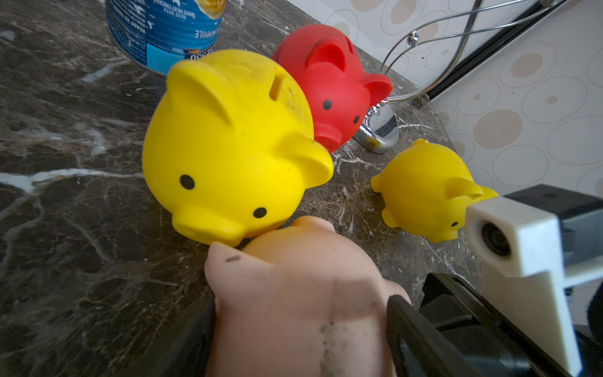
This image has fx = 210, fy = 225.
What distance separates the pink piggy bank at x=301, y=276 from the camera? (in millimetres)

90 mm

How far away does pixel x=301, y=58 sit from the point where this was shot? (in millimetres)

176 mm

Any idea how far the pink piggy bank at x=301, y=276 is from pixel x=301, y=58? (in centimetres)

16.2 cm

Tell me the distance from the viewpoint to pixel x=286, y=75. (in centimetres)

11.9 cm

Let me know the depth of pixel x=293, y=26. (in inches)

14.5 in

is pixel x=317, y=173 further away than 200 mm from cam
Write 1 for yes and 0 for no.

0

